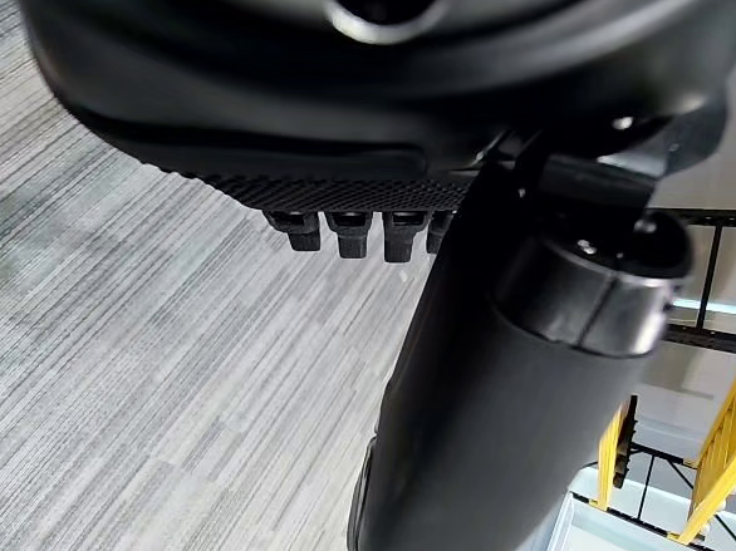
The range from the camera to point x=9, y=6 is 48.4 centimetres.
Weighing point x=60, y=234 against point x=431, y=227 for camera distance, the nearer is point x=431, y=227.
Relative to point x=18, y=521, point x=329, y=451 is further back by 57.6 centimetres.
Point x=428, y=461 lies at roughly 7.5 centimetres from the camera.
